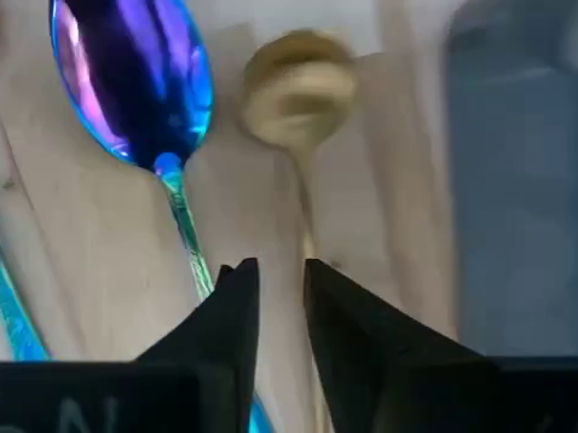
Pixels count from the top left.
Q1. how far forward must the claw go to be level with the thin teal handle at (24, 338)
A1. 2.0 cm

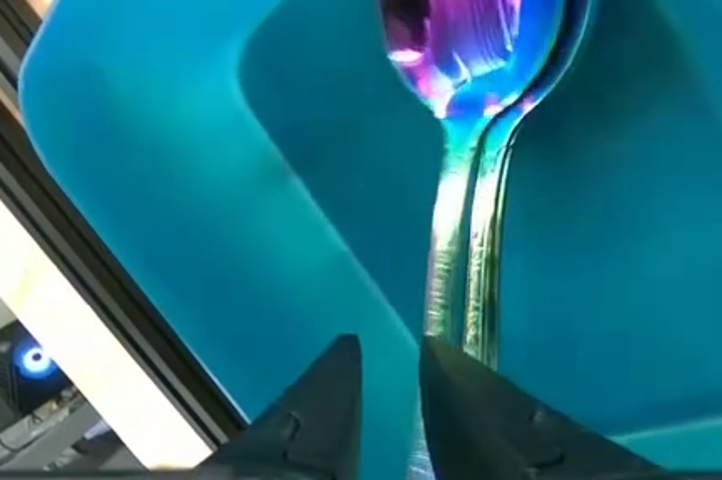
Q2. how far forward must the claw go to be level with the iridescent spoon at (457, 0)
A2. 1.9 cm

